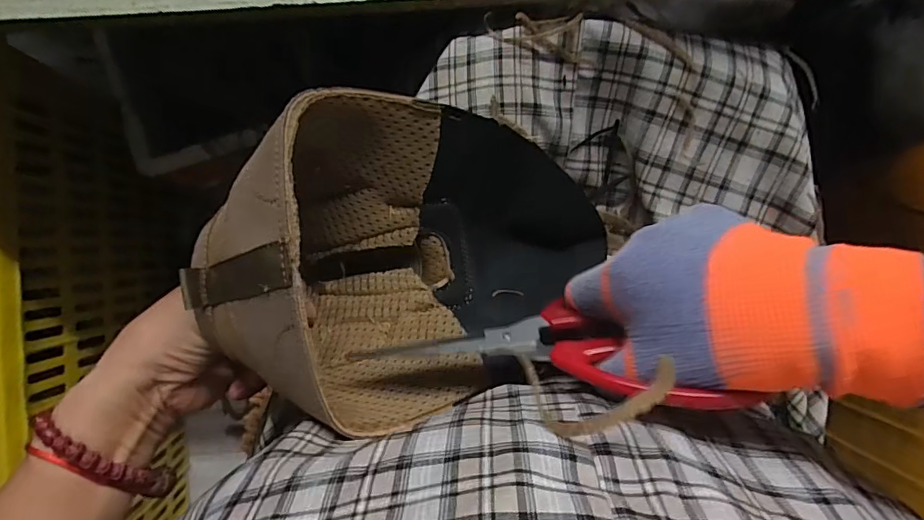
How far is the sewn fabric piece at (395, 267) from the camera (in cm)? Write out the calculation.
Edges: (494, 119), (285, 399)
True size ~ 18.3 cm
Size in pixels = sqrt((494 - 285)**2 + (399 - 119)**2) = 349 px
Focal length ~ 510 px
Depth = focal length * true size / size in pixels = 510 * 18.3 / 349 = 26.7 cm
